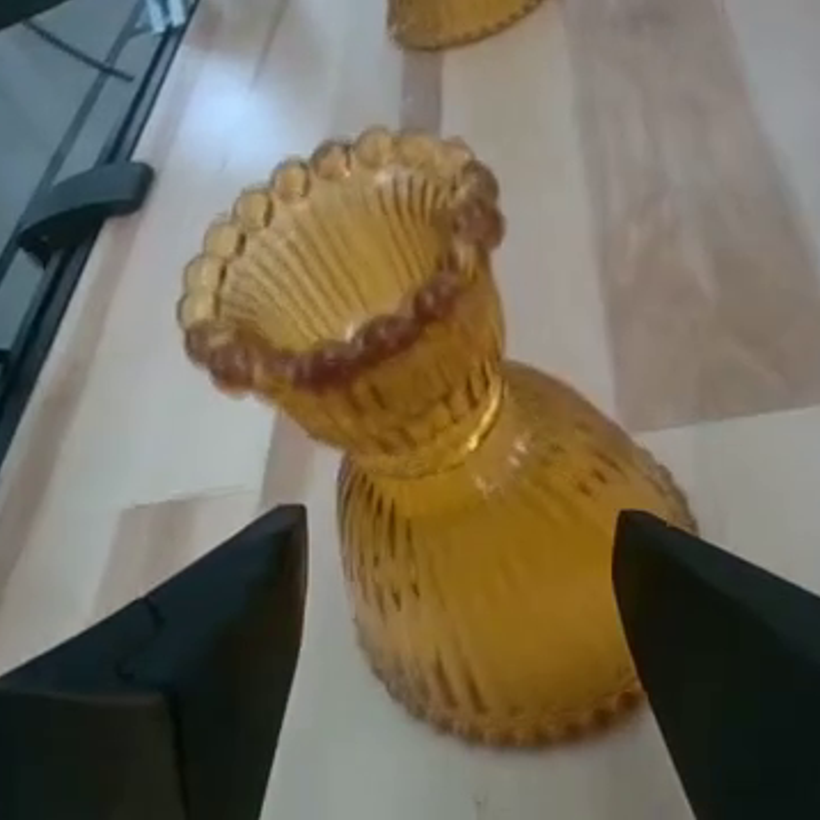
**Question:** Determine whether the short amber-gold cone-shaped holder located at [337, 305] is down or up from the short ribbed gold holder located at [420, 30] in the image.
**Answer:** Down

**Question:** Hey, are your fingertips off to the left of the short amber-gold cone-shaped holder located at [337, 305]?
**Answer:** No

**Question:** Compared with the short ribbed gold holder located at [420, 30], is the short amber-gold cone-shaped holder located at [337, 305] closer to the camera or farther from it?
**Answer:** Closer

